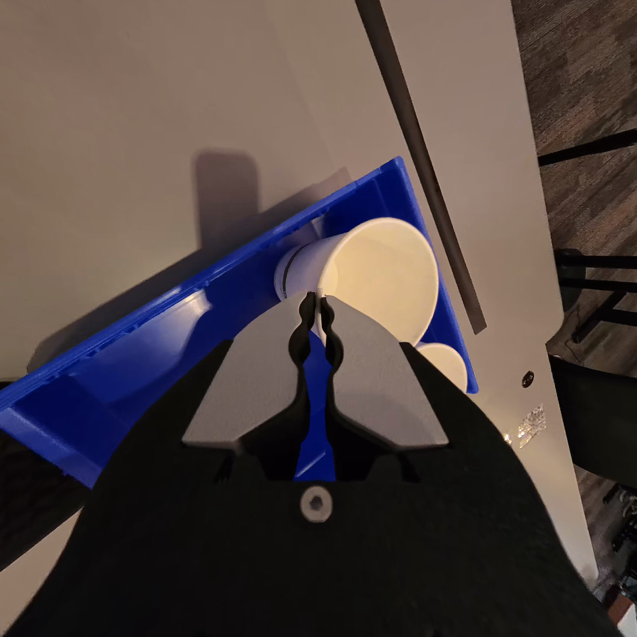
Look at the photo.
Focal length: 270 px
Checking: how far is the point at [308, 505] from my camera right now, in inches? 2.0 in
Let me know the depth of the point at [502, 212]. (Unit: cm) 34.7 cm
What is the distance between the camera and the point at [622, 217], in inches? 67.3 in
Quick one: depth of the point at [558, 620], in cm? 3.7 cm
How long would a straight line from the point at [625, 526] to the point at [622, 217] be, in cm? 388.1 cm
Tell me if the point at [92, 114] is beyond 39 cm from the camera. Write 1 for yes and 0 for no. 0
